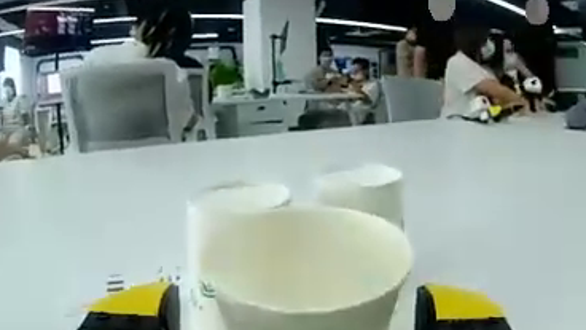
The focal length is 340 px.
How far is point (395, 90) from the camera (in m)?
1.68
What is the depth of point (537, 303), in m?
0.16
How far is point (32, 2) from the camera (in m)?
4.00
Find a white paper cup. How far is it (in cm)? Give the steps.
Pixel: (370, 187)
Edge pixels: (324, 175), (402, 199)
Apparent size = √((402 − 324)² + (199 − 175)²) = 82 px
True size ≈ 4.5 cm
Distance = focal length × true size / apparent size = 340 × 4.5 / 82 = 18.7 cm
